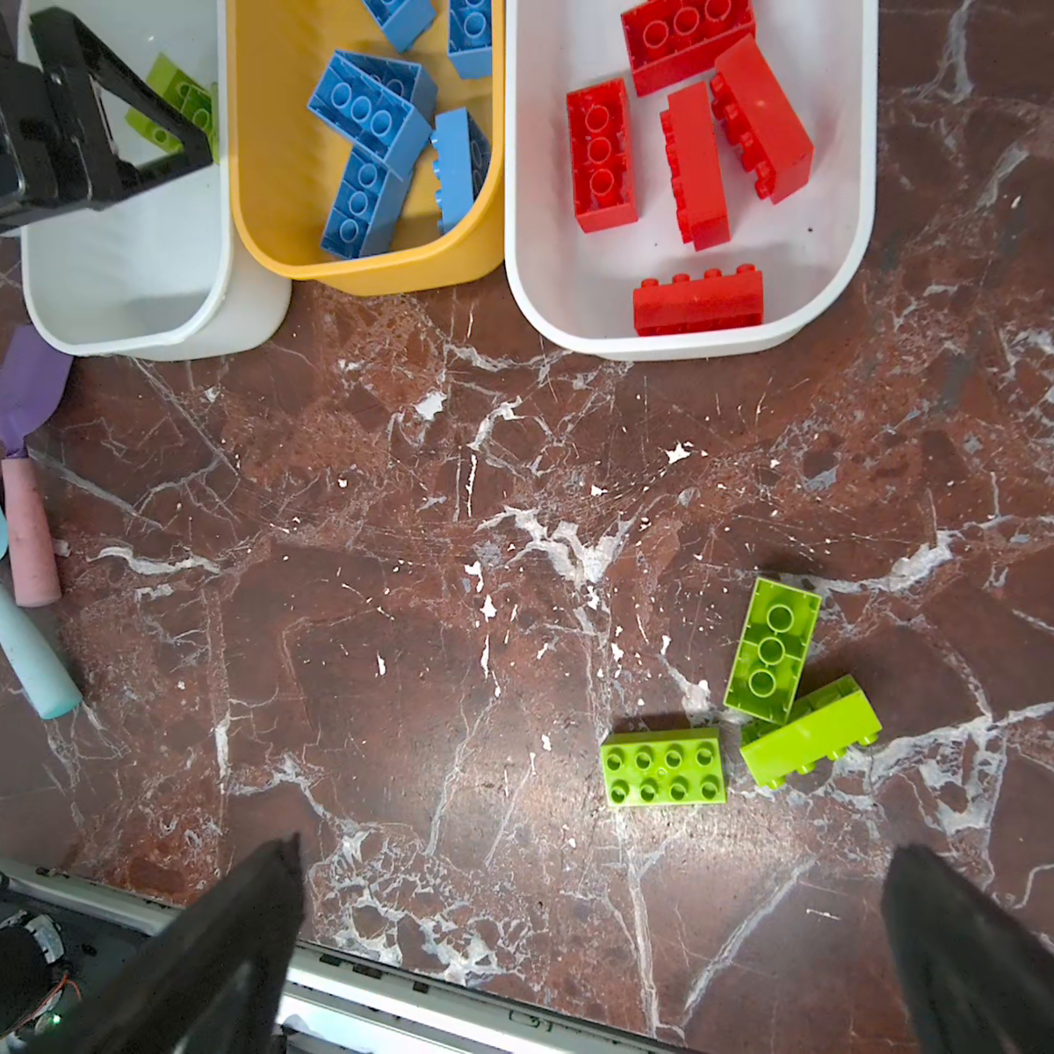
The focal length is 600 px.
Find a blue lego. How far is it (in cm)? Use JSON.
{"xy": [380, 122], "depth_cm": 32.8}
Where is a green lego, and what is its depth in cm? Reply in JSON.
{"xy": [661, 766], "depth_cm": 31.4}
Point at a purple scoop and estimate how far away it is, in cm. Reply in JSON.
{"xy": [35, 367], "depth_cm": 44.0}
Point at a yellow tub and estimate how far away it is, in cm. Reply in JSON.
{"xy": [304, 38], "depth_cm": 37.5}
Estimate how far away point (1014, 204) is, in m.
0.287
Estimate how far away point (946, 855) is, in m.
0.295
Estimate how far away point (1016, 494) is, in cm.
28.7
